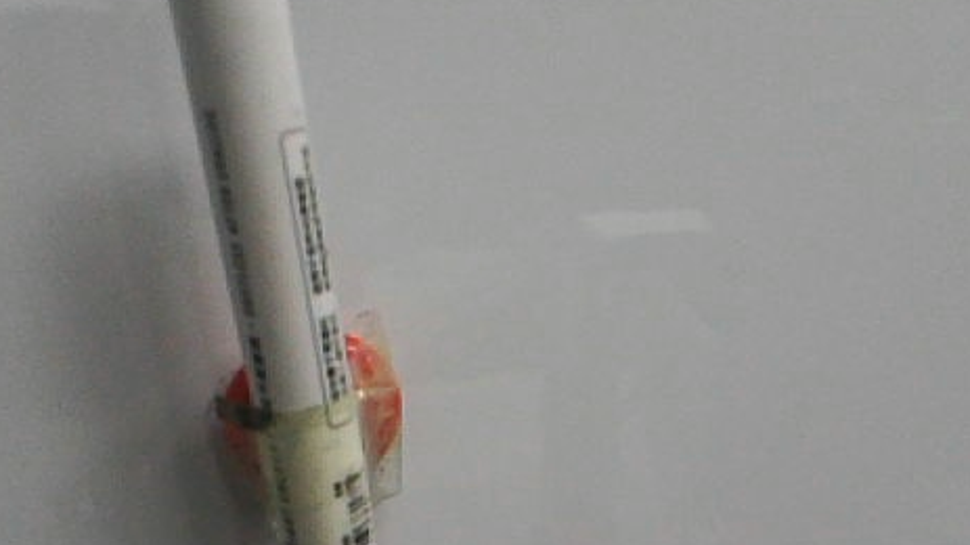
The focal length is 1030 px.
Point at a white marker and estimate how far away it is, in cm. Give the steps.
Position in the image: (283, 338)
Endpoints: (242, 345), (339, 327)
Apparent span = √((339 - 242)² + (345 - 327)²) = 99 px
Actual span ≈ 1.4 cm
Distance from the camera = focal length · actual span / apparent span = 1030 · 1.4 / 99 = 14.6 cm
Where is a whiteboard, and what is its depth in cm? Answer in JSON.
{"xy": [818, 233], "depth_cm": 22.4}
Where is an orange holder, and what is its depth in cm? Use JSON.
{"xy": [367, 390], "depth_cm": 16.8}
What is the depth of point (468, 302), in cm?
19.3
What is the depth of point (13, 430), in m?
0.17
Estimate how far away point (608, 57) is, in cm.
19.2
